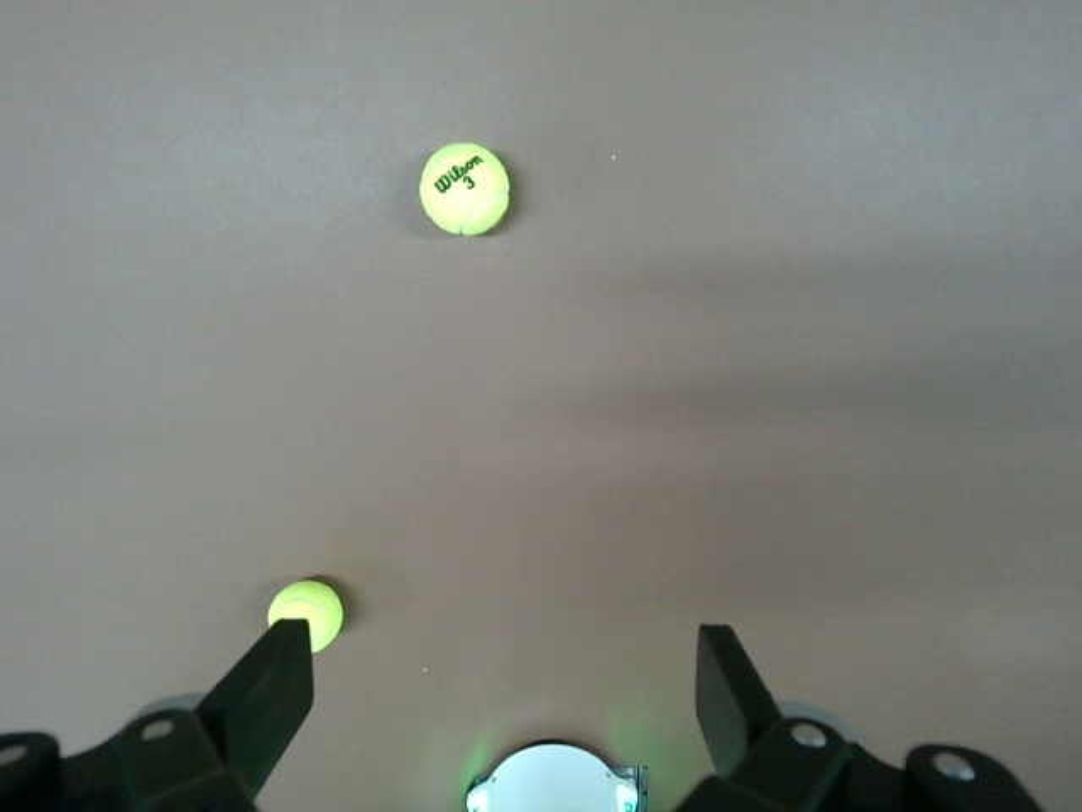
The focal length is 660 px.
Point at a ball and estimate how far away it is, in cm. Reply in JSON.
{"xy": [464, 178], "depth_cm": 48.0}
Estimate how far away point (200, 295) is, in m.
0.561
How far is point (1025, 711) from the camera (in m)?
0.713
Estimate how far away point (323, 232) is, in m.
0.548
